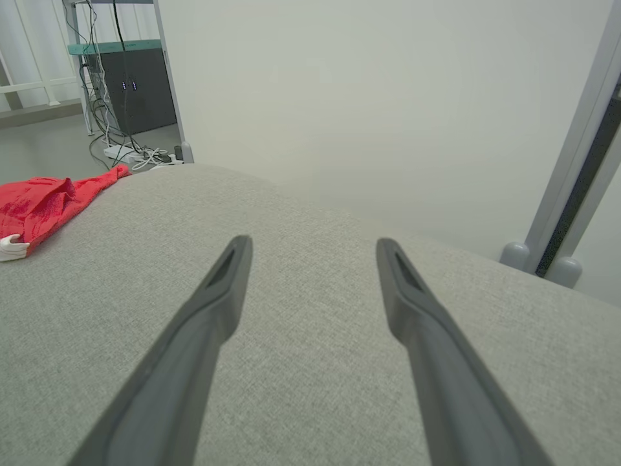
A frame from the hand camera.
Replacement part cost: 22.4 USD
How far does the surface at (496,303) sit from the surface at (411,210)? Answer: ~40.2 cm
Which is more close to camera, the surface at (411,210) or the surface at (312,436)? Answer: the surface at (312,436)
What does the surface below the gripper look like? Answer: It is a flat, light grey surface with a fine speckled texture.
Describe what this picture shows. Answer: Two grey gripper fingers reach over a mostly bare grey surface, with a red cloth at the left, white panels behind, and a dark cabinet and tangled cables in the background.
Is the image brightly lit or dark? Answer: Brightly lit
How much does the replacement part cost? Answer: 22.4 USD
